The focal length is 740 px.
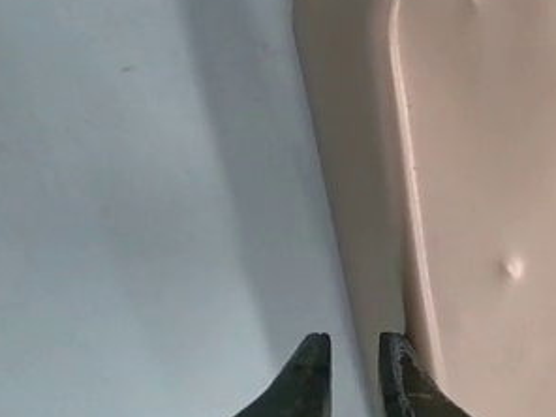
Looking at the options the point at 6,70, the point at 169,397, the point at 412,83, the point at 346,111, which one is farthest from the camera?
the point at 169,397

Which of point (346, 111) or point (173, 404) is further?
point (173, 404)

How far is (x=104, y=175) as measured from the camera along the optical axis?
0.18 m

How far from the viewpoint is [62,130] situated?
0.18m

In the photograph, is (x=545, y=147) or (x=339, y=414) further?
(x=339, y=414)

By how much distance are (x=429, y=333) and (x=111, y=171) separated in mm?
86

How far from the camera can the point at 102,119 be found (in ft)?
0.58

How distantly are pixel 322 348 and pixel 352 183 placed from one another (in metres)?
0.04

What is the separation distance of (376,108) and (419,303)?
0.04 meters

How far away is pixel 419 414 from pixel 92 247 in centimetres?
10.9

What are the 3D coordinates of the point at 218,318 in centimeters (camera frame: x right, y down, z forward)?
(-1.5, 2.9, 19.3)

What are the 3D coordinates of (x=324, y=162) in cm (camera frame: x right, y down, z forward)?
(1.2, -1.1, 18.7)

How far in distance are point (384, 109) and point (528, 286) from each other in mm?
45

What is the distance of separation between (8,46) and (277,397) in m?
0.11

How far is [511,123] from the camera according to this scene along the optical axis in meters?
0.13

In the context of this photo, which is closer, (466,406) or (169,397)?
(466,406)

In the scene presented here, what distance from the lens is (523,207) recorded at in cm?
13.4

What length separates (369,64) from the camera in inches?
5.06

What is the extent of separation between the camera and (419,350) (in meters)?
0.14

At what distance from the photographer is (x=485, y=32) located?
12.5 centimetres

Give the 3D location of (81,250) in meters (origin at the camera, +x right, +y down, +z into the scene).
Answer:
(-0.047, 0.010, 0.183)

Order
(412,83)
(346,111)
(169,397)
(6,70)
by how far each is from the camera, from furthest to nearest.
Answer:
(169,397) > (6,70) > (346,111) > (412,83)

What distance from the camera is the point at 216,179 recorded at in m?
0.18
